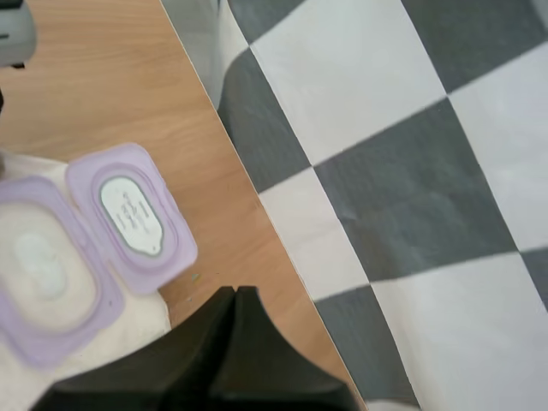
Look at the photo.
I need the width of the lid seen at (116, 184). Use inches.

2.6 inches

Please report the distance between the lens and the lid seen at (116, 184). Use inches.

9.7 inches

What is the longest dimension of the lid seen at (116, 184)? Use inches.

4.3 inches

